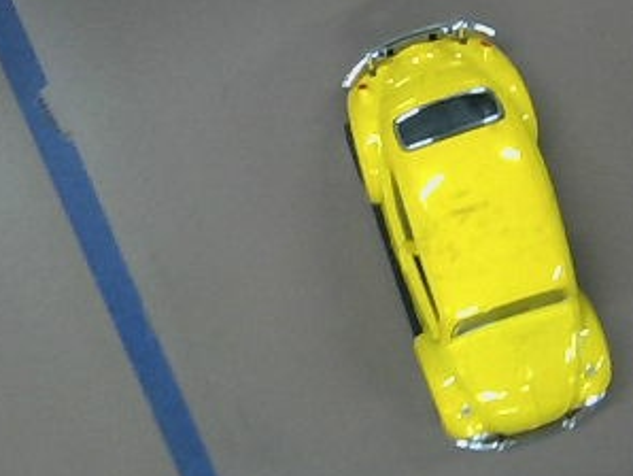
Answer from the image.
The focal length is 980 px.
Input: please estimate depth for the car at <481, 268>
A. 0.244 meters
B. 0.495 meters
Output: A.
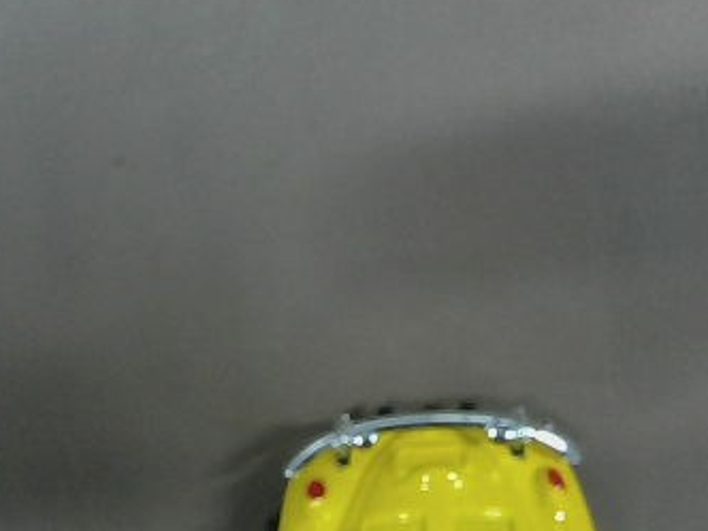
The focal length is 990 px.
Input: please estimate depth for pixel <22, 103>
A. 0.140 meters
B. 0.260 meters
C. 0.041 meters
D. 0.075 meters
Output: A.
